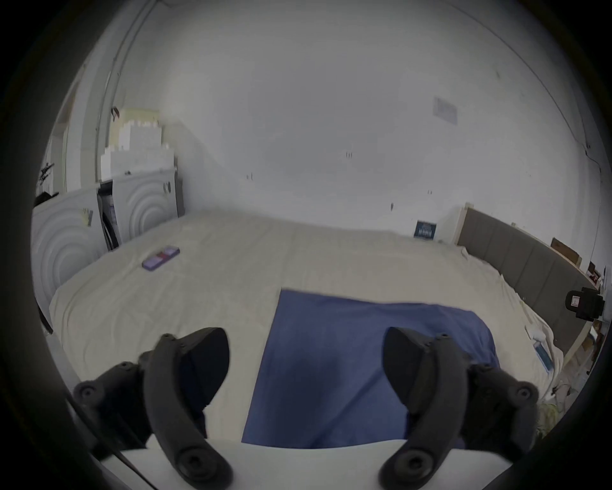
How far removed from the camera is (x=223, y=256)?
25.11 inches

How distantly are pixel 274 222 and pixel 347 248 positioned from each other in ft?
1.580

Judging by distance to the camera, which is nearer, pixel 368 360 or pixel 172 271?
pixel 368 360

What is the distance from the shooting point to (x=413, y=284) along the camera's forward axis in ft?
1.897

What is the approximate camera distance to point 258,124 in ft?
3.259

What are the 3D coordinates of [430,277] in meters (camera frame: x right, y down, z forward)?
(0.513, 0.131, 0.628)

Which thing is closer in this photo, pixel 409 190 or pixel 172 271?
pixel 172 271

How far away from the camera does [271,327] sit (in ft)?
1.250

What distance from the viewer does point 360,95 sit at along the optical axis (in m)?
0.848

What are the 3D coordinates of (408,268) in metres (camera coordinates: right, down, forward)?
(0.430, 0.097, 0.685)

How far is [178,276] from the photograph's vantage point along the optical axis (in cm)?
48.9

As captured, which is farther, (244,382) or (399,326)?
(399,326)

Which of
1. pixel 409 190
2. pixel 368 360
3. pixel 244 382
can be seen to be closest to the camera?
pixel 244 382

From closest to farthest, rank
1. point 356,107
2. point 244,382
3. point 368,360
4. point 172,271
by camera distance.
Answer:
point 244,382, point 368,360, point 172,271, point 356,107

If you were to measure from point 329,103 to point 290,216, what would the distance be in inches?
31.50

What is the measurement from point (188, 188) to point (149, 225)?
1.545 ft

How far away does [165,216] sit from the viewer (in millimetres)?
1039

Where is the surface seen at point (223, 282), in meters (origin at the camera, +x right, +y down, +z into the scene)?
(-0.252, 0.111, 0.505)

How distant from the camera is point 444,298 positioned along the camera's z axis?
1.651ft

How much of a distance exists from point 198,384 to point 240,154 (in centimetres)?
130.3

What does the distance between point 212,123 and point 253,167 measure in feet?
1.624

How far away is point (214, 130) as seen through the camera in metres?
1.024

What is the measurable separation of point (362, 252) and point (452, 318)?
48.2 centimetres
